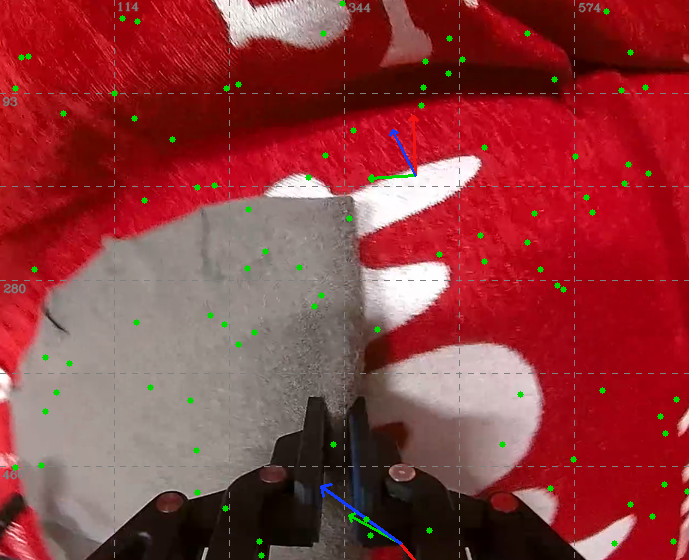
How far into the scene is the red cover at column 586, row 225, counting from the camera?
about 13.0 centimeters
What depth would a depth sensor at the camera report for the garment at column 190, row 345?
about 16.2 centimeters
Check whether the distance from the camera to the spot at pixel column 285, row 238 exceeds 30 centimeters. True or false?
false
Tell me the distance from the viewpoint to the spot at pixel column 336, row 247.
about 15.2 centimeters
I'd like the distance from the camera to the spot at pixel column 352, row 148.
about 17.1 centimeters
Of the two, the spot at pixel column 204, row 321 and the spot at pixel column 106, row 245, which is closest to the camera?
the spot at pixel column 204, row 321
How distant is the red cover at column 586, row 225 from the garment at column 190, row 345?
about 21.1 centimeters
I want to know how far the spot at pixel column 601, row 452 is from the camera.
about 9.7 centimeters
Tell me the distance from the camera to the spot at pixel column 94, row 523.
about 15.2 centimeters
